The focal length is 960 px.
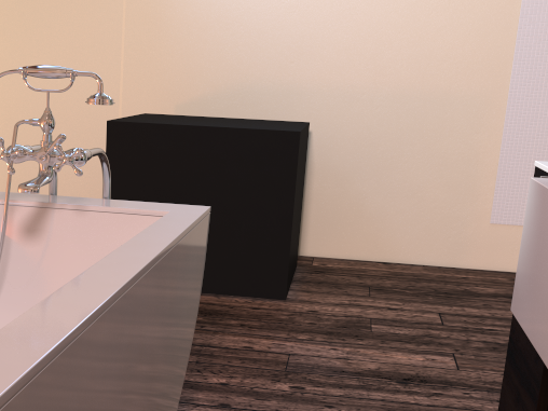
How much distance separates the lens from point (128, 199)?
4.35 m

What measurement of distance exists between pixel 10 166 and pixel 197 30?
3163 mm

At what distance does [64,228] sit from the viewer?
2518 millimetres

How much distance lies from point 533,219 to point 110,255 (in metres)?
0.81

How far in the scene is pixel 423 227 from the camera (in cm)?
538

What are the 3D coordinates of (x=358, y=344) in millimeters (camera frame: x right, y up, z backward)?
(327, -541, -3730)

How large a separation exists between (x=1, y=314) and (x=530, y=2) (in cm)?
360

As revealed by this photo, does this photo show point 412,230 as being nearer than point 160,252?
No

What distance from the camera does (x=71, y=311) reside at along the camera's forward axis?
4.72ft

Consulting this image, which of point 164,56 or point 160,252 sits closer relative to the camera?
point 160,252

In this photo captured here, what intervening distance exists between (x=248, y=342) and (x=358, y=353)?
42 centimetres

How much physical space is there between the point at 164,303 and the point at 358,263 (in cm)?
336

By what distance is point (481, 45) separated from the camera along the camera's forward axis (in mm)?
5214

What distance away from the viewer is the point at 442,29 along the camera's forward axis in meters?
5.22

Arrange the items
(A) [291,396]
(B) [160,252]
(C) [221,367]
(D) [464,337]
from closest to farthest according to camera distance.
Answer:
(B) [160,252], (A) [291,396], (C) [221,367], (D) [464,337]

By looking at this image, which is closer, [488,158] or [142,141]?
[142,141]

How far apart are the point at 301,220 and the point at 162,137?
137 cm

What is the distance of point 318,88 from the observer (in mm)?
5313

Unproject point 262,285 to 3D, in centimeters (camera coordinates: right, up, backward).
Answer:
(-5, -36, -436)

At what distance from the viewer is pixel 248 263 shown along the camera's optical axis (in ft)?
14.3

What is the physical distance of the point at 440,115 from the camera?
5277 millimetres

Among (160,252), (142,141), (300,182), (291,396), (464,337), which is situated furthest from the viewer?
(300,182)

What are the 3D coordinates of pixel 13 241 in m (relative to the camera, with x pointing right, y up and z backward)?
(-0.70, -0.09, -2.53)
